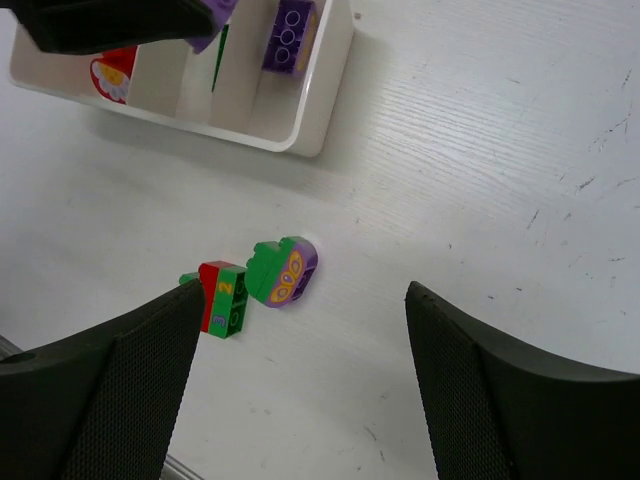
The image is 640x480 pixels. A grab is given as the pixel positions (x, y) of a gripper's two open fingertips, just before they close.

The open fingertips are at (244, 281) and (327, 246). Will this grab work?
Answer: No

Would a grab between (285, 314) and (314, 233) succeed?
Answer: Yes

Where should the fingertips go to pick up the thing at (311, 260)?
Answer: [[275, 228], [294, 314]]

